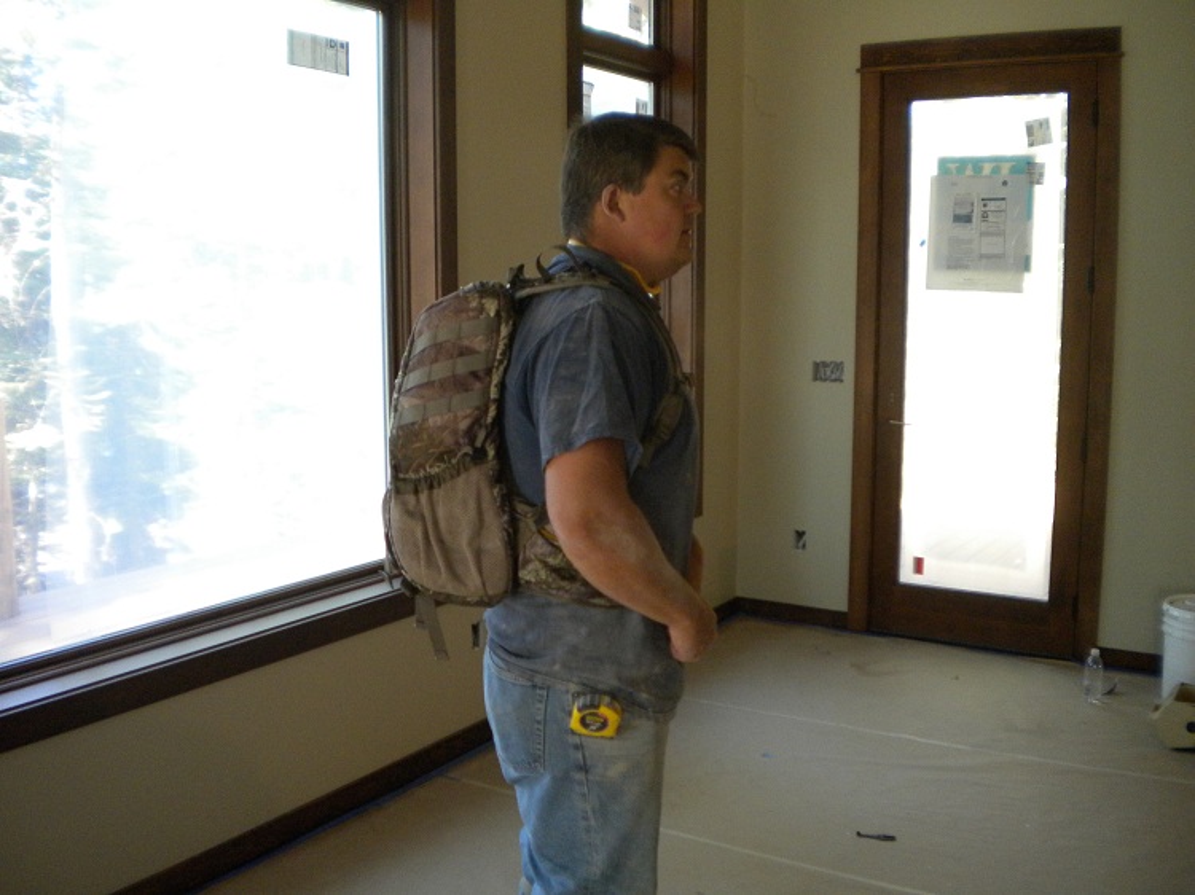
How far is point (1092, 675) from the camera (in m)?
4.387
